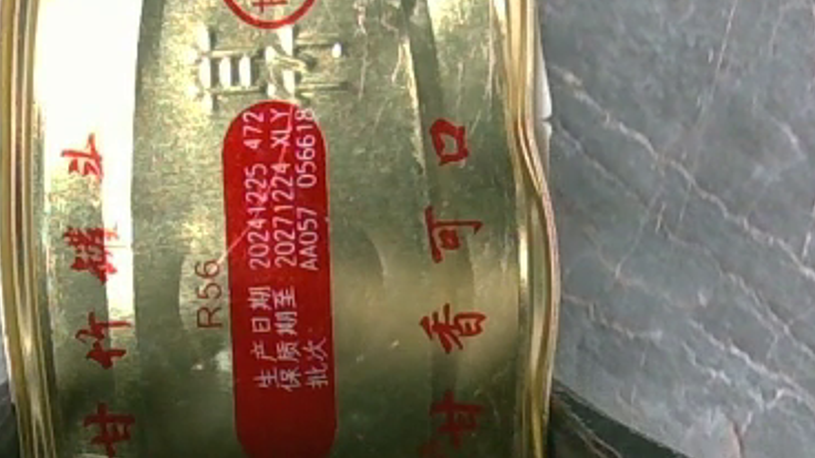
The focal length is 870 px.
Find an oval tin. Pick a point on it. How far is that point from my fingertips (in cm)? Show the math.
Where the fingertips would meet: pixel (283, 381), depth ≈ 14.9 cm
Oval tin: pixel (277, 237), depth ≈ 11.4 cm
Forward = object depth − fingertip depth = 11.4 − 14.9 = -3.5 cm
Right of the fingertips ≈ 0.0 cm
Down from the fingertips ≈ -2.3 cm
Total distance = √(forward² + right² + down²) = √((-3.5)² + 0.0² + (-2.3)²) = 4.2 cm
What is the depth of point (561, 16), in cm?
14.8
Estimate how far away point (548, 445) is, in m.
0.115
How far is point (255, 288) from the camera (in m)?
0.114
